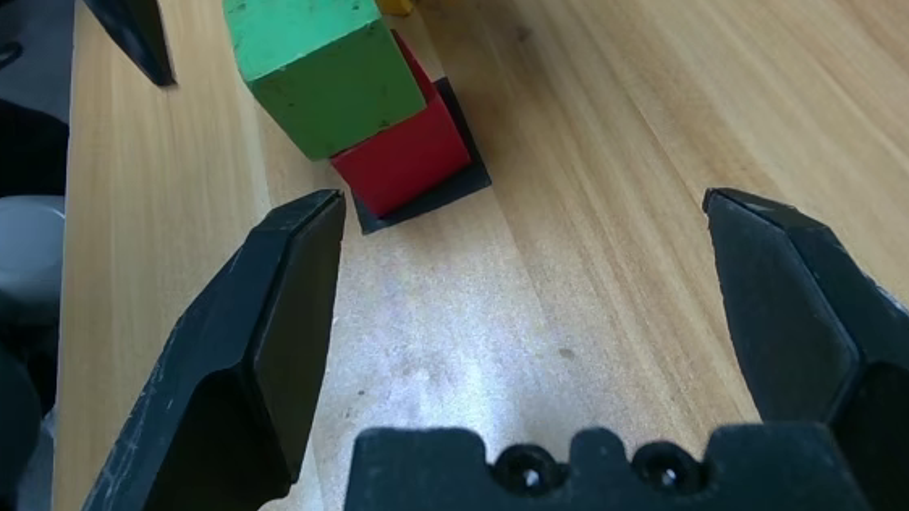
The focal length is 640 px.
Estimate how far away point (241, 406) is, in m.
0.08
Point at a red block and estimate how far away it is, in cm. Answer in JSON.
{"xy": [414, 154], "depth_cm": 21.6}
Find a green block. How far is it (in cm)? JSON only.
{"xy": [322, 65], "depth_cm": 17.5}
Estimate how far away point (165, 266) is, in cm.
24.4
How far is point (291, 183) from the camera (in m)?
0.25
